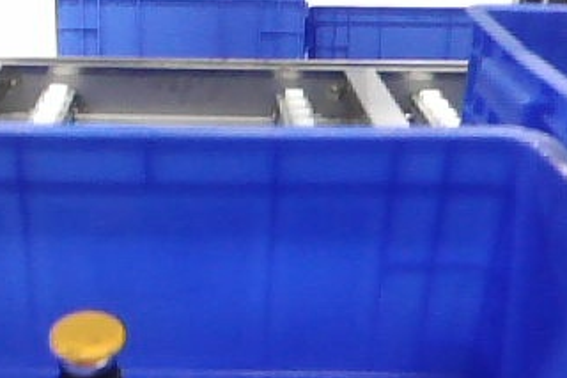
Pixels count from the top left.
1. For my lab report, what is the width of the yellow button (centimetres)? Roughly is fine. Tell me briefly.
Just about 4 cm.
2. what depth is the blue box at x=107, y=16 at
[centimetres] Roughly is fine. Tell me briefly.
Maybe 150 cm.
